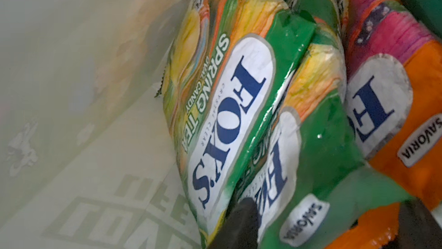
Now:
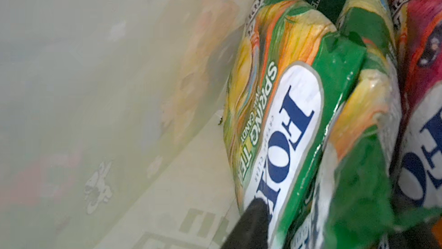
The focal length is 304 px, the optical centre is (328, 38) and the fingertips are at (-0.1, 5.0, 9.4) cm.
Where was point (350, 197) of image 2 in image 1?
[321, 147]
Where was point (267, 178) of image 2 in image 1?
[216, 141]
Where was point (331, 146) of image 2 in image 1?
[290, 108]
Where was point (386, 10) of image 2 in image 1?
out of view
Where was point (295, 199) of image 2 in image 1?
[245, 156]
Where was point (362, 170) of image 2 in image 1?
[330, 125]
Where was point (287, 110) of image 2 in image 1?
[239, 78]
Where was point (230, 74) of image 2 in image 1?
[172, 45]
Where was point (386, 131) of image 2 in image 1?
[342, 94]
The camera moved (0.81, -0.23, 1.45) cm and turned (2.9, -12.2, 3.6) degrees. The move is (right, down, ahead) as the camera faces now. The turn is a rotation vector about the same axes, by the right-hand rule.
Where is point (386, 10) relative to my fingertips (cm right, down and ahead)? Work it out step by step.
Match in image 1: out of view, so can't triangulate
Depth ≈ 15.7 cm
Right of the camera = (x - centre x) · depth / focal length = (386 - 328) · 15.7 / 304 = 3.0 cm
Down from the camera = (y - centre y) · depth / focal length = (10 - 38) · 15.7 / 304 = -1.4 cm
Offset = (right, down, depth) - fingertips = (3.0, -1.4, 15.7) - (-0.1, 5.0, 9.4) = (3.1, -6.4, 6.3) cm
Between the fingers? no
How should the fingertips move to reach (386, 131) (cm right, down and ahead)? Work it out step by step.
Match in image 1: (342, 94)
Lens distortion: small, but non-square pixels can throw off triangulation
Depth ≈ 10.2 cm
Right of the camera ≈ 1.9 cm
Down from the camera ≈ 2.9 cm
Offset = (right, down, depth) - fingertips = (1.9, 2.9, 10.2) - (-0.1, 5.0, 9.4) = (2.0, -2.1, 0.8) cm
Between the fingers? no
